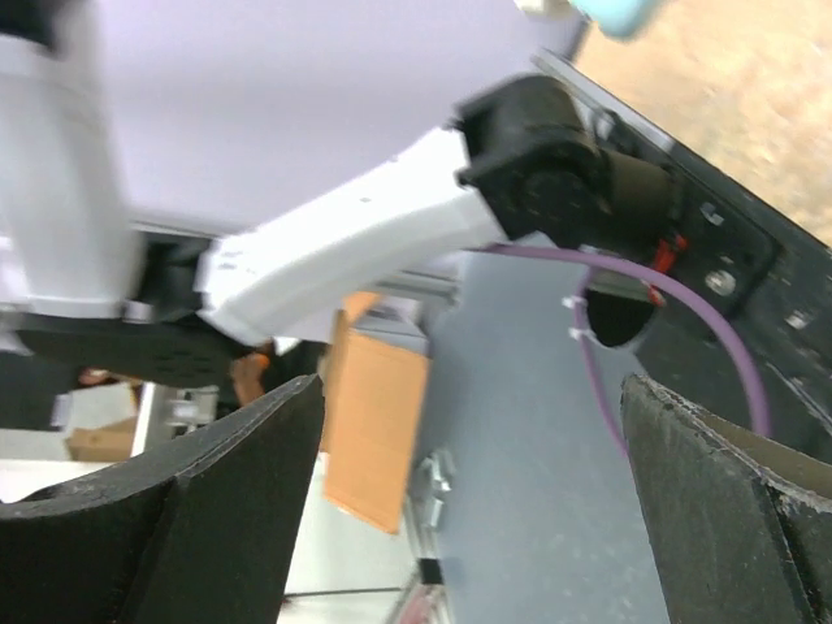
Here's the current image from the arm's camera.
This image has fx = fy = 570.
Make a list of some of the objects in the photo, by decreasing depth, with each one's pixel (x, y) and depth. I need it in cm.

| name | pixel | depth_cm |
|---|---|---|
| cardboard box | [112, 442] | 266.3 |
| cardboard box | [377, 376] | 69.6 |

